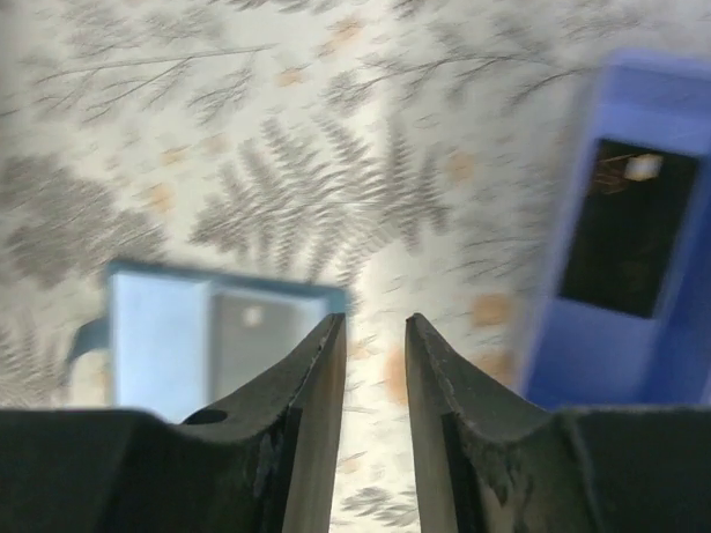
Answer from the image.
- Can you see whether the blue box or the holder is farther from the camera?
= holder
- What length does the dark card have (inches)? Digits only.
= 3.3
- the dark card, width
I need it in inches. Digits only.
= 1.9
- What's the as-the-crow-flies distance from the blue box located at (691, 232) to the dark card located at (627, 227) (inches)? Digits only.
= 1.2
